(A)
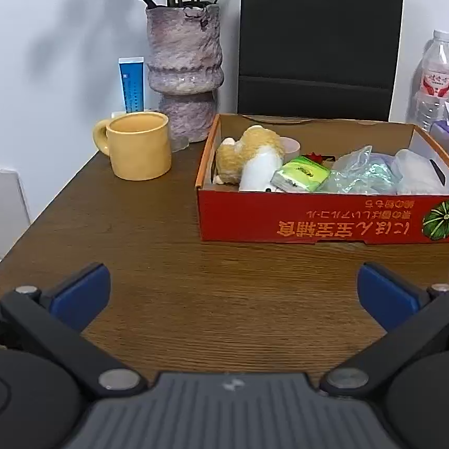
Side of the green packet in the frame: right.
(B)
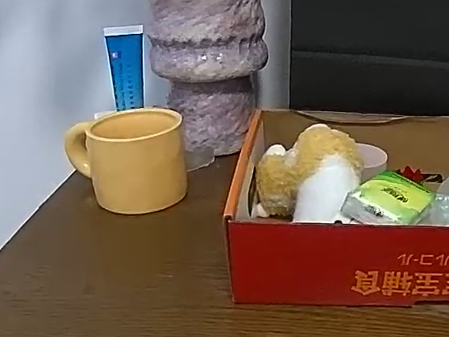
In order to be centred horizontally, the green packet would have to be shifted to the left.
